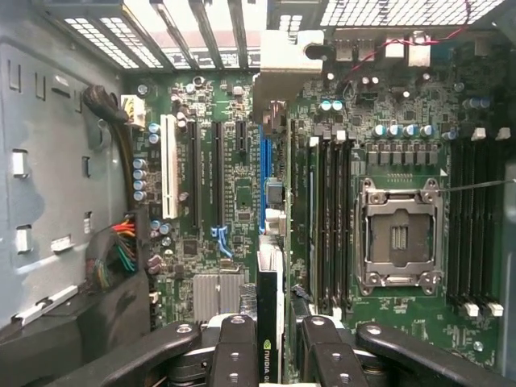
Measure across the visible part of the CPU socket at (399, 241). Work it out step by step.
Physical span: about 8.3 cm
Endpoints: (399, 189), (399, 285)
Apparent span = 285 - 189 = 96 px
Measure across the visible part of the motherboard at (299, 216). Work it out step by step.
Physical span: about 30.1 cm
Endpoints: (151, 225), (499, 204)
Apparent span = sqrt((499 - 151)^2 + (225 - 204)^2) = 349 px
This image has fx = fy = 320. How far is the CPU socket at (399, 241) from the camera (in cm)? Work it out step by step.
Depth = focal length * physical span / apparent span = 320 * 8.3 / 96 = 27.7 cm
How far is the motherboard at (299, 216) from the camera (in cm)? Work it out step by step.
Depth = focal length * physical span / apparent span = 320 * 30.1 / 349 = 27.6 cm
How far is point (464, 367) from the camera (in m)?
0.080
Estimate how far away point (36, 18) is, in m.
0.168
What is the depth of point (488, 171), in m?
0.270
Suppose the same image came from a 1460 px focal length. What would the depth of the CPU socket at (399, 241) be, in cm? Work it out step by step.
Depth = focal length * physical span / apparent span = 1460 * 8.3 / 96 = 126.2 cm
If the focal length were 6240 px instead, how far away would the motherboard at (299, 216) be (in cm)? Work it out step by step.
Depth = focal length * physical span / apparent span = 6240 * 30.1 / 349 = 538.2 cm
